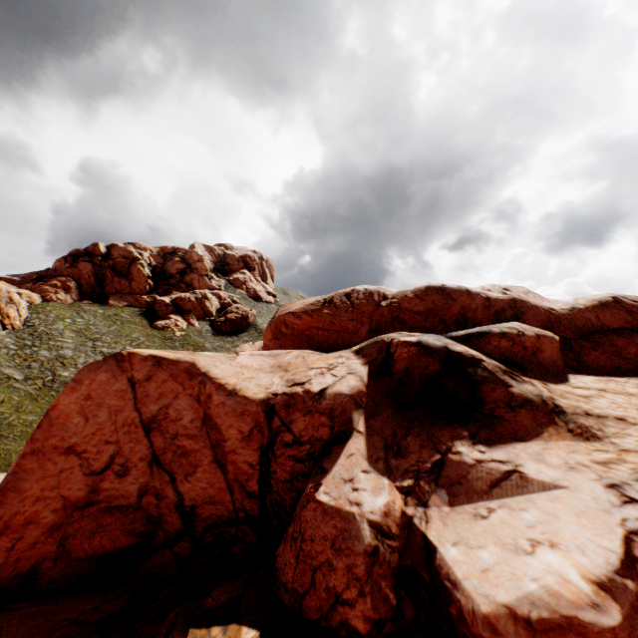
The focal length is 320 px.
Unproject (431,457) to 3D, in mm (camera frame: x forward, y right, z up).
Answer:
(13820, 4859, -5982)

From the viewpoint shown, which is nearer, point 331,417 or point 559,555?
point 559,555

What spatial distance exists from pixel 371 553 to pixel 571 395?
1283cm

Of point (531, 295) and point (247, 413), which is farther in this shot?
point (531, 295)

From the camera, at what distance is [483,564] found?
366 inches

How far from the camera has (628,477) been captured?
36.1 ft

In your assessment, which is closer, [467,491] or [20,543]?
[467,491]

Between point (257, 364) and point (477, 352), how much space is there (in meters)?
13.2

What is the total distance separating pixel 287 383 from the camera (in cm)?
1809

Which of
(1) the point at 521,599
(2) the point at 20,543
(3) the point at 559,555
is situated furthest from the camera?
(2) the point at 20,543

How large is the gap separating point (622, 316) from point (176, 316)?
6120cm

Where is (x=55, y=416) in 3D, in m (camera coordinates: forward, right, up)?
(17.14, -14.17, -5.22)

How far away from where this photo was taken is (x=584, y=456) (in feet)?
40.8

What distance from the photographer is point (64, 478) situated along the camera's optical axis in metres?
16.5

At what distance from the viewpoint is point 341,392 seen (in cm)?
1650

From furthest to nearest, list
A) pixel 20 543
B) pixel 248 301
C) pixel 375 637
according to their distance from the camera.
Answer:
pixel 248 301
pixel 20 543
pixel 375 637

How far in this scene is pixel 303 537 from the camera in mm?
11992

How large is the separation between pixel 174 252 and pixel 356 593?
79.9 meters

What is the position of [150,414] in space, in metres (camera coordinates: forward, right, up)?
(17.70, -9.38, -5.28)

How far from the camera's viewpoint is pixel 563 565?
8.41 m

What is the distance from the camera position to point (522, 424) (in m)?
14.5

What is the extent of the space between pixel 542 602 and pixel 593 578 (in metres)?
1.49

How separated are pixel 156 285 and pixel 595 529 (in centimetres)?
7441
